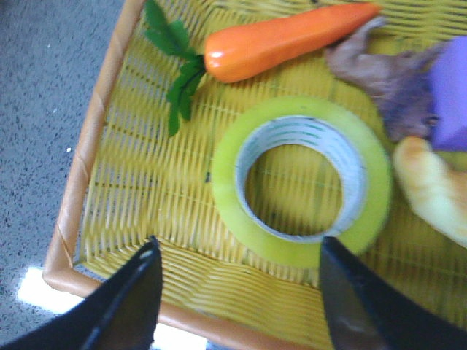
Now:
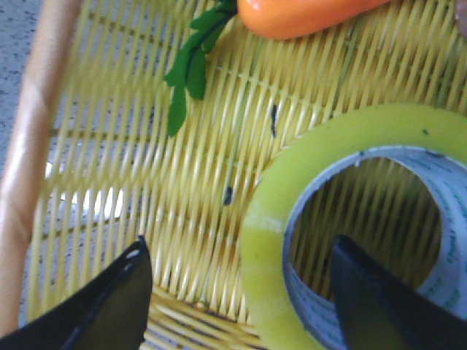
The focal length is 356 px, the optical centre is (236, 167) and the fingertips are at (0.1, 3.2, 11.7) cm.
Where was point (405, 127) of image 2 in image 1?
[294, 106]
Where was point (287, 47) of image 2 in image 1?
[238, 90]
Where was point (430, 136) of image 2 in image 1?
[307, 109]
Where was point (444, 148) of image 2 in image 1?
[315, 115]
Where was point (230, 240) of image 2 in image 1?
[210, 204]
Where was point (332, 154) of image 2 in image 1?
[257, 123]
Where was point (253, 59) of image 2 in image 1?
[219, 97]
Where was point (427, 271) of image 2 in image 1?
[337, 212]
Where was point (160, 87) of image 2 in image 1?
[162, 113]
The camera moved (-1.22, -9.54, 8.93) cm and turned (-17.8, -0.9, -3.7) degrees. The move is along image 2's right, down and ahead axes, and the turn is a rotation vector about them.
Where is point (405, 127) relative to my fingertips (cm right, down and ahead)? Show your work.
Match in image 1: (294, 106)
Lens distortion: small
Without the rotation = (294, 106) rotated by (17.8, 0.9, 3.7) degrees = (315, -14)
Shift in y = -14 - 127 = -141 px
Pixels from centre = -14 - 167 = -181 px
Depth = (focal length * move down - pixels from centre * move ahead) / shift = (356 * (-9.54) - (-181) * 8.93) / (-141) = (-3396.24 - (-1616.33)) / (-141) = -1779.91 / (-141) = 12.6 cm
Right of the camera = (x - centre x) * depth / focal length = (405 - 236) * 12.6 / 356 = 6.0 cm
Down from the camera = (y - centre y) * depth / focal length = (127 - 167) * 12.6 / 356 = -1.4 cm
Offset = (right, down, depth) - fingertips = (6.0, -1.4, 12.6) - (0.1, 3.2, 11.7) = (5.9, -4.6, 0.9) cm
If I closed now, would that point be between the fingertips? no
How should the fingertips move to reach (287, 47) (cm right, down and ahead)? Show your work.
Match in image 1: (238, 90)
Lens distortion: small
Without the rotation = (238, 90) rotated by (17.8, 0.9, 3.7) degrees = (254, -38)
Shift in y = -38 - 47 = -85 px
Pixels from centre = -38 - 167 = -205 px
Depth = (focal length * move down - pixels from centre * move ahead) / shift = (356 * (-9.54) - (-205) * 8.93) / (-85) = (-3396.24 - (-1830.65)) / (-85) = -1565.59 / (-85) = 18.4 cm
Right of the camera = (x - centre x) * depth / focal length = (287 - 236) * 18.4 / 356 = 2.6 cm
Down from the camera = (y - centre y) * depth / focal length = (47 - 167) * 18.4 / 356 = -6.2 cm
Offset = (right, down, depth) - fingertips = (2.6, -6.2, 18.4) - (0.1, 3.2, 11.7) = (2.5, -9.4, 6.7) cm
If I closed now, would that point be between the fingertips? no
